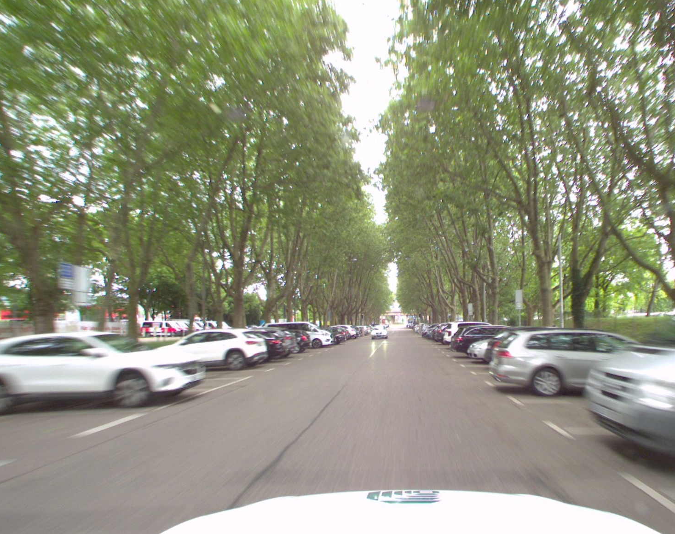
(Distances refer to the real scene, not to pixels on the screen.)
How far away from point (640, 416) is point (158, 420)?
7.29 m

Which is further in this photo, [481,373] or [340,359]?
[340,359]

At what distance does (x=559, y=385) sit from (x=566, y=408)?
1.45 meters

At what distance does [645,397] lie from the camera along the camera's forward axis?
4.10 m

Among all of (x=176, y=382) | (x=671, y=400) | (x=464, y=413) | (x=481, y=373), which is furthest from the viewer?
(x=481, y=373)

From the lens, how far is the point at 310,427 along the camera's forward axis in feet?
21.6

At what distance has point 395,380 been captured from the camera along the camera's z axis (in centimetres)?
1156

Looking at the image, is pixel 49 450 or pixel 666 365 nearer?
pixel 666 365

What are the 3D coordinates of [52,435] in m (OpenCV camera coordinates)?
(-4.28, 2.56, 7.19)

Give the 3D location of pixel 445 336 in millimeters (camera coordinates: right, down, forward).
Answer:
(6589, 4110, 26034)

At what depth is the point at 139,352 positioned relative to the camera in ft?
32.9

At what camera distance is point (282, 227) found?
85.3 ft

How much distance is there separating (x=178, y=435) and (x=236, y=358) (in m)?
10.6

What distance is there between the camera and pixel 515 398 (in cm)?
837

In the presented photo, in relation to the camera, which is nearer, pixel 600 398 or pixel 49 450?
pixel 600 398

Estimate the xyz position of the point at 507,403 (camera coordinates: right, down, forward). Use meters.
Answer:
(3.21, 2.51, 7.81)

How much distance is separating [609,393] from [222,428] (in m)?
5.47

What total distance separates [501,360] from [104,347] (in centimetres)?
824

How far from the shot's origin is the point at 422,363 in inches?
650

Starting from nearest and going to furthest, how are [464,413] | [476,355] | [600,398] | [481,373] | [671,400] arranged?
[671,400], [600,398], [464,413], [481,373], [476,355]

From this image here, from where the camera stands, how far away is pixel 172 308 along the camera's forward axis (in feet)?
268

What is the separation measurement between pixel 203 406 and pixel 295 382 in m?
3.49

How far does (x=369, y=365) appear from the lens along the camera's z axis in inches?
632
